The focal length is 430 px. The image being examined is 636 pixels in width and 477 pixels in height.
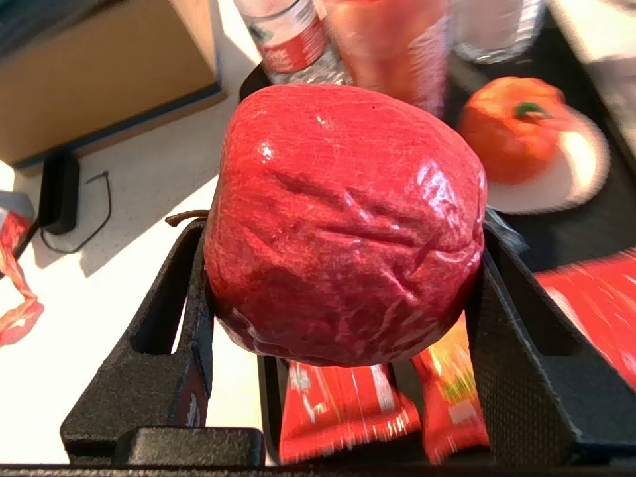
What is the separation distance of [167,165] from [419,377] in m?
0.35

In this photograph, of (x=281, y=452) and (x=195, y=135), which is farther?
(x=195, y=135)

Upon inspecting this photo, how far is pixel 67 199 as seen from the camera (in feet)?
1.54

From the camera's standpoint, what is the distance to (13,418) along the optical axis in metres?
0.38

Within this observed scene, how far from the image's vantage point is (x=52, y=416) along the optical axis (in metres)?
0.38

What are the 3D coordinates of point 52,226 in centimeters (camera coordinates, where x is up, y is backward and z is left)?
(1.3, -44.9, 28.9)

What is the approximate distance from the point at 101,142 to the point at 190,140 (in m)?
0.11

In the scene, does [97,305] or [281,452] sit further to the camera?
[97,305]

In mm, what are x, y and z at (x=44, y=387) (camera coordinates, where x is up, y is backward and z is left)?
(-141, -390, 260)

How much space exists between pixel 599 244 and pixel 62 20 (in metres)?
0.46

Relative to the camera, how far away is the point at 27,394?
0.39 metres

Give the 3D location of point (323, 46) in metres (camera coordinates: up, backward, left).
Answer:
(0.176, -0.391, -0.004)

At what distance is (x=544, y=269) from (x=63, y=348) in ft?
1.42

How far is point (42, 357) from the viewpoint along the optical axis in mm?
406

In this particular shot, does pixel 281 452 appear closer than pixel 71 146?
Yes

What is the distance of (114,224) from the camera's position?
45.8 centimetres

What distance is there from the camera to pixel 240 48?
1.720ft

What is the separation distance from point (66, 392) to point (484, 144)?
0.42m

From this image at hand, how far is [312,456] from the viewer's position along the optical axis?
28.6 cm

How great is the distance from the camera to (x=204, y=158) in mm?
468

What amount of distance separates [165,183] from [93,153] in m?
0.12
